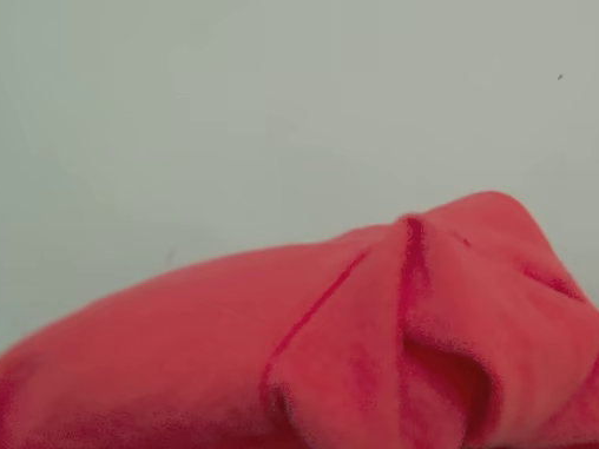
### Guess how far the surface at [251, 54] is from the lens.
About 48.1 cm.

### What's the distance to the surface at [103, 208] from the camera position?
About 50.9 cm.

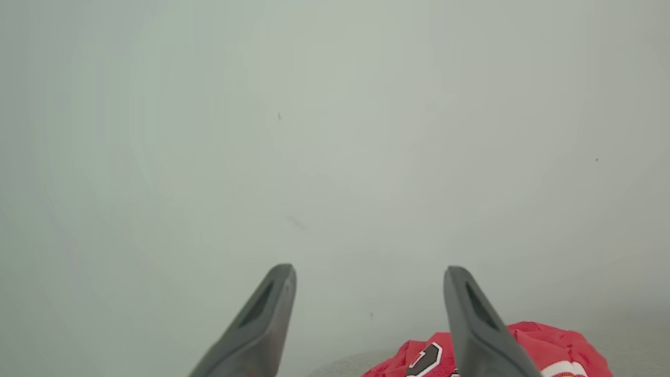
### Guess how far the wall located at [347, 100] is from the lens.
About 56.6 cm.

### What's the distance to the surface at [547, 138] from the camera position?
About 61.5 cm.

